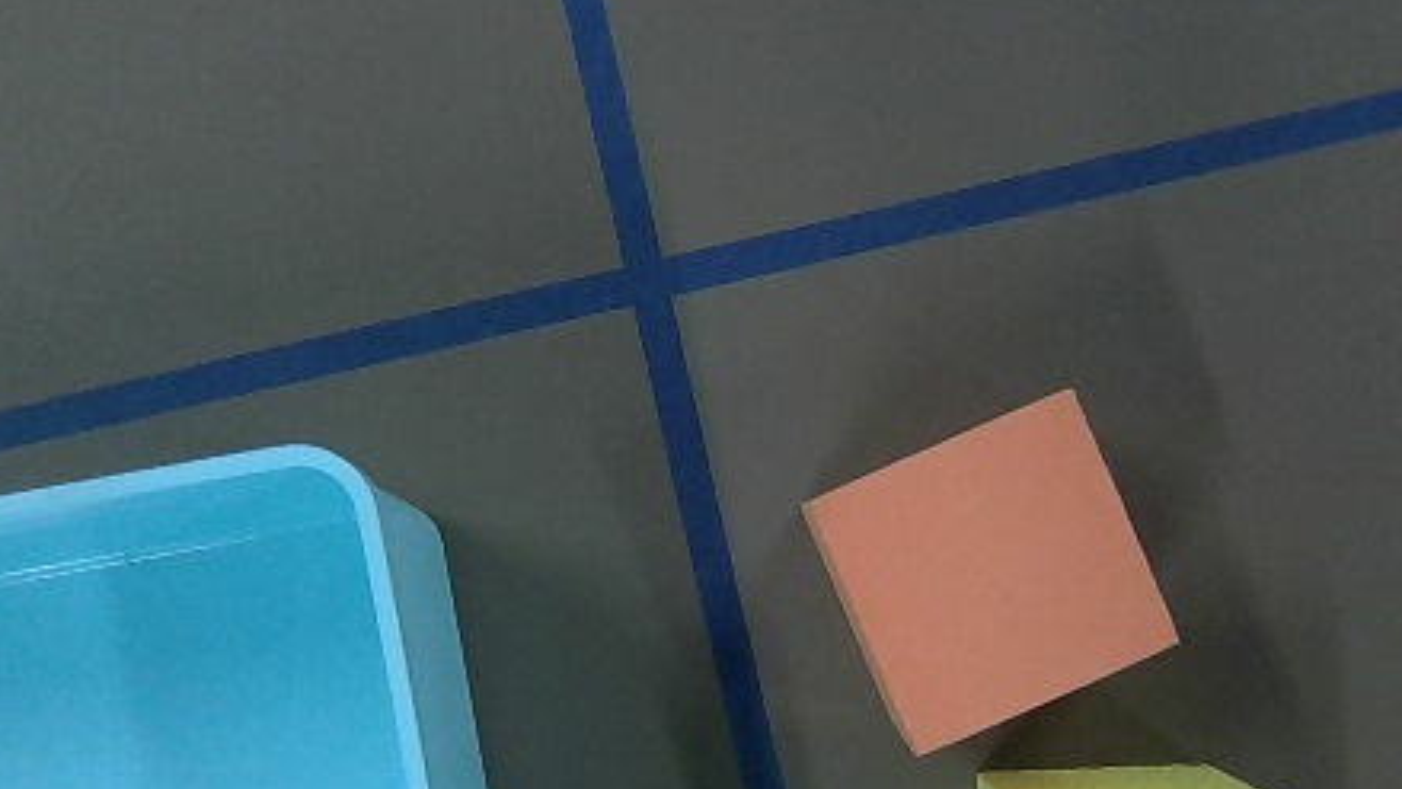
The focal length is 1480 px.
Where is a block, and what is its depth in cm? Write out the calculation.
Pixel: (988, 570)
Endpoints: (857, 632), (1126, 514)
Size in pixels = sqrt((1126 - 857)^2 + (632 - 514)^2) = 294 px
Real size: about 6.4 cm
Distance = focal length * real size / size in pixels = 1480 * 6.4 / 294 = 32.2 cm
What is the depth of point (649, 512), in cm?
38.2
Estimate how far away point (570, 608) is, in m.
0.382
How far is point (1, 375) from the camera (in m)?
0.382
